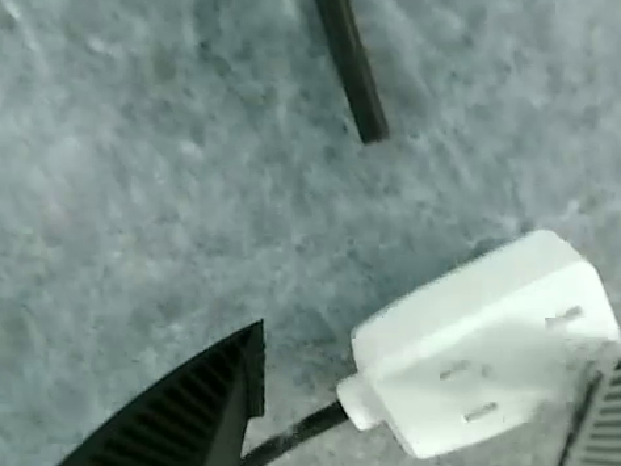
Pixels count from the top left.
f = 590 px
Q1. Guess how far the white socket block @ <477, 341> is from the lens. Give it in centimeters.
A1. roughly 11.1 cm

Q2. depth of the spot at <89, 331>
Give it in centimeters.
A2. roughly 13.1 cm

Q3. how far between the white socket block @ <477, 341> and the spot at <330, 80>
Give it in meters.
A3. roughly 0.056 m

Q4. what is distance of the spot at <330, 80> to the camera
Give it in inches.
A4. roughly 4.4 in

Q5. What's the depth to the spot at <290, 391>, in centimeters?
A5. roughly 13.9 cm

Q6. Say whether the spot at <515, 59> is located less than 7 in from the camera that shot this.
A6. yes

